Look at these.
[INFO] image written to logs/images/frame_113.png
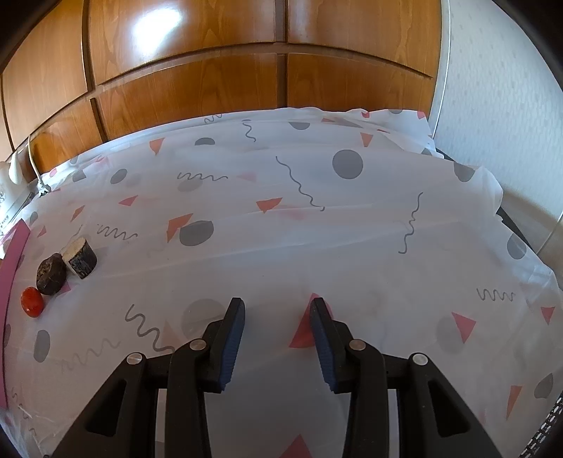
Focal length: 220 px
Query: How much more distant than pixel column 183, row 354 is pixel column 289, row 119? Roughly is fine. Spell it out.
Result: Twenty-eight centimetres
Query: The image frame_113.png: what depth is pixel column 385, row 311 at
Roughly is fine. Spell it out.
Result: Twelve centimetres
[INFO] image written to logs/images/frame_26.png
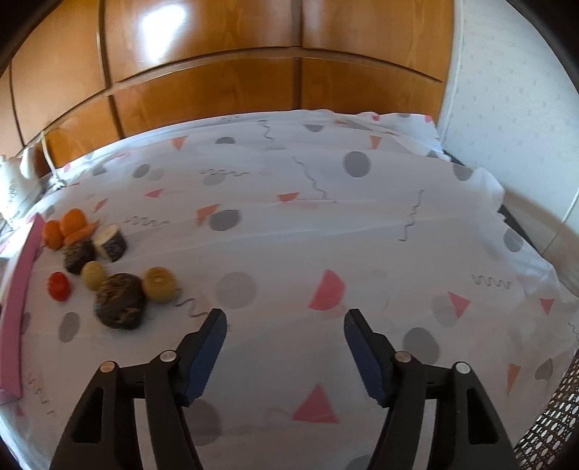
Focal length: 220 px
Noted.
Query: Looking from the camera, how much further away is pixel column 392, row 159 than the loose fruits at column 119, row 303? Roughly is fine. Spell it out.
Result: Nine centimetres
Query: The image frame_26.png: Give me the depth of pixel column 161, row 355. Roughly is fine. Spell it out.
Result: Seven centimetres
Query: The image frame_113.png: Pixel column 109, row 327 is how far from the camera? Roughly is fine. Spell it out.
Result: Eleven centimetres
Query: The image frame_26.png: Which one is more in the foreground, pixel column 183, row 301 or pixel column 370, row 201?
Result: Pixel column 183, row 301
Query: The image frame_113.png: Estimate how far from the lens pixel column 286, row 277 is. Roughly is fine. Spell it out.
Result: Fourteen centimetres
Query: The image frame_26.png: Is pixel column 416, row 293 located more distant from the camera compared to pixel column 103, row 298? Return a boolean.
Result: True
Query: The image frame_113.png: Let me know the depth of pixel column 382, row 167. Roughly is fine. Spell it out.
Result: Nineteen centimetres
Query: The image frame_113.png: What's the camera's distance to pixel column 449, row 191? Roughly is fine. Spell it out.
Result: Seventeen centimetres
